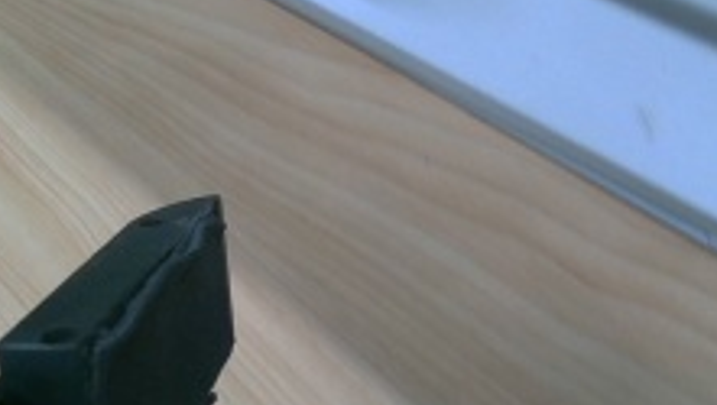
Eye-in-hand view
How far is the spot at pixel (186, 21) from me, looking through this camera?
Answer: 306 mm.
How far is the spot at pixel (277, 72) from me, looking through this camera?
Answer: 281 mm.
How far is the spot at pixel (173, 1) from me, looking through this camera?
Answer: 314 mm.
